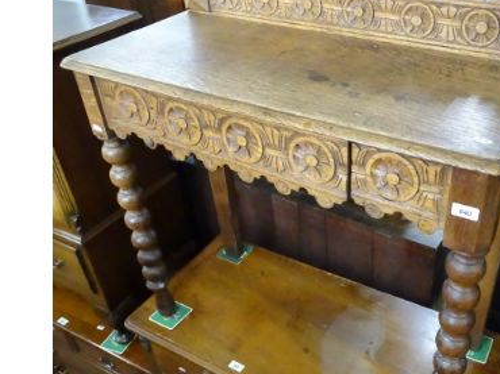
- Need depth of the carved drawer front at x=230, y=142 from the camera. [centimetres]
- 145.4 cm
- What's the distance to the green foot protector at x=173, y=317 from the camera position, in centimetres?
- 191.7 cm
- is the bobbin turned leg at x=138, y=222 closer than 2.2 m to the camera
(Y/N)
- Y
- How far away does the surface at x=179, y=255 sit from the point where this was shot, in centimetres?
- 235.4 cm
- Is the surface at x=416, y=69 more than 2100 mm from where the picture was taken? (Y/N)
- N
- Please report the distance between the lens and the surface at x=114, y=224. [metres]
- 2.062 m
